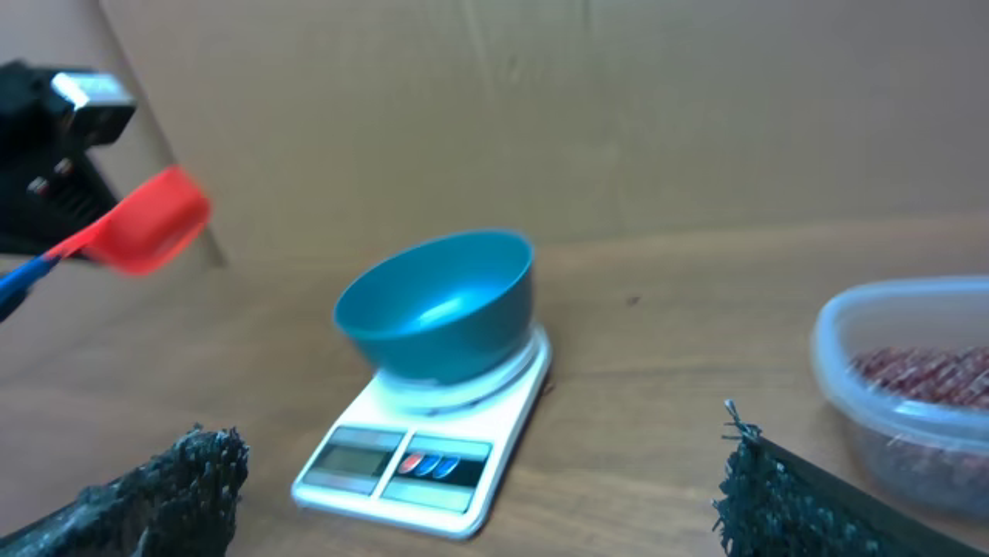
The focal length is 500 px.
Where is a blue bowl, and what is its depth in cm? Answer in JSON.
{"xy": [438, 279], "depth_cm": 48.3}
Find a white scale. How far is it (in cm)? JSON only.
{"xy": [407, 464], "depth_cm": 34.4}
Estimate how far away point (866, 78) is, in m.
0.460
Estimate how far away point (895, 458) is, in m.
0.231
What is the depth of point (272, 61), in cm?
74.2
